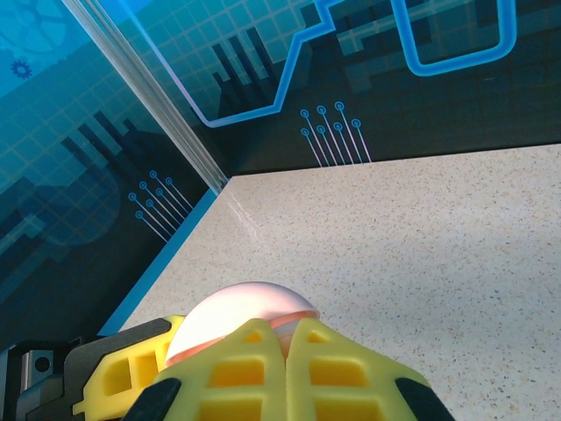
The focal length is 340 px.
pixel [384, 379] z distance from camera: 6.2cm
pixel [199, 122] depth beyond the lid at [241, 314]: 70.4cm
pixel [456, 137] distance to camera: 54.5cm
